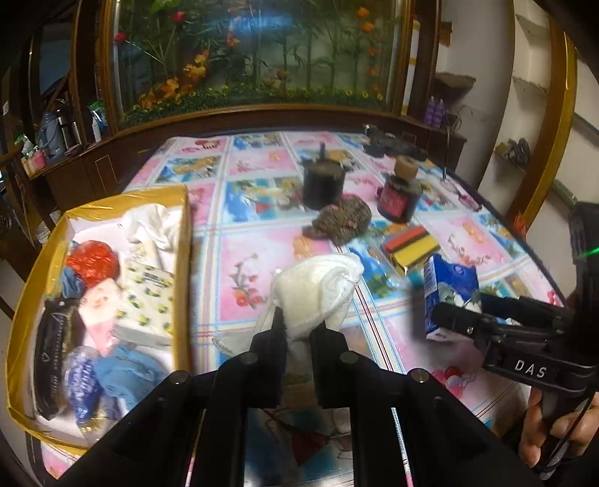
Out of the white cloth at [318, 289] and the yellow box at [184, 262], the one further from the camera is the yellow box.
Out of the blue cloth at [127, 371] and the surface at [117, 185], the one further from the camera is the surface at [117, 185].
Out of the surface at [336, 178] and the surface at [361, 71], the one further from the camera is the surface at [361, 71].
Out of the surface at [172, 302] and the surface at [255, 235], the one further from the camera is the surface at [255, 235].
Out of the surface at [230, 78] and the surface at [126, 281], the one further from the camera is the surface at [230, 78].
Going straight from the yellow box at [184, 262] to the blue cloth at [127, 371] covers 12.3 cm.
